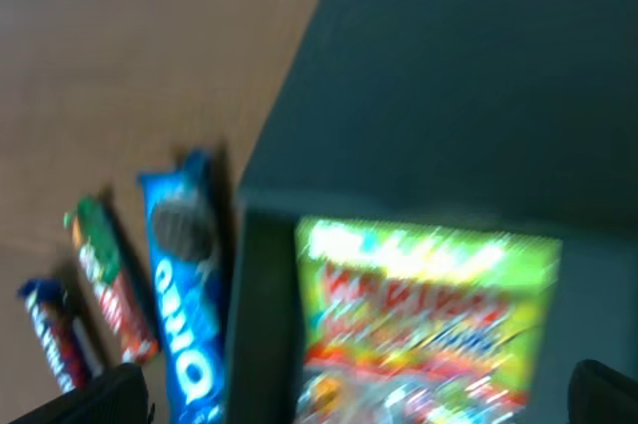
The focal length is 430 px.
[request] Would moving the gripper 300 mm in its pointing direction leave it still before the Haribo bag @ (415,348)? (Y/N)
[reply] N
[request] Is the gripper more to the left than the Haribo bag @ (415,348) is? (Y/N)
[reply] Y
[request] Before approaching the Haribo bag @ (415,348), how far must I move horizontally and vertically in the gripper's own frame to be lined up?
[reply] 36 mm to the right and 87 mm down
